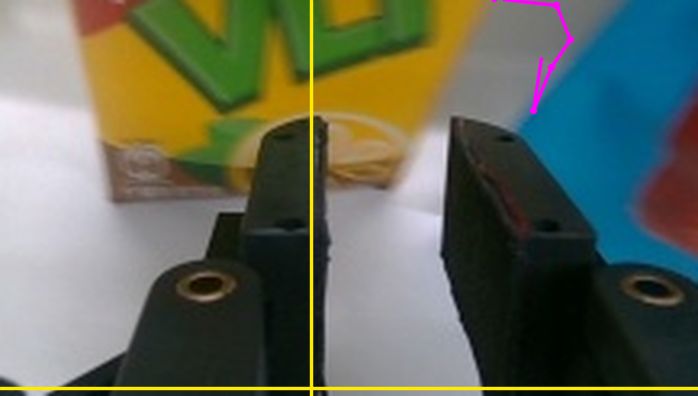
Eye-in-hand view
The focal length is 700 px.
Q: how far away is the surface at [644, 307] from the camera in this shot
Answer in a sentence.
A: Along the camera's viewing axis, the surface at [644, 307] is 6.7 cm out.
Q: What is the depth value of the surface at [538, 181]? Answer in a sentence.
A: The distance from the camera to the surface at [538, 181] comes out to 8.6 cm.
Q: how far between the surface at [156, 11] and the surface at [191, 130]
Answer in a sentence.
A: The distance separating the surface at [156, 11] and the surface at [191, 130] is roughly 3.0 cm.
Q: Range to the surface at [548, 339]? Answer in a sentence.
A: From the lens, the surface at [548, 339] is about 7.9 cm away.
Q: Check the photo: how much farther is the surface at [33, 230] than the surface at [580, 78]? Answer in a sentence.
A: The distance from the camera to the surface at [33, 230] exceeds that to the surface at [580, 78] by 2.2 cm.
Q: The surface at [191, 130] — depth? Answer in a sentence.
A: From where the picture was taken, the surface at [191, 130] is about 12.6 cm away.
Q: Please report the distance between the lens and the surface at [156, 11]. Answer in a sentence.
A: From the lens, the surface at [156, 11] is about 10.0 cm away.
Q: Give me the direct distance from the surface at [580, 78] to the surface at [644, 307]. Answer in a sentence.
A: The actual distance between the surface at [580, 78] and the surface at [644, 307] is close to 6.0 cm.
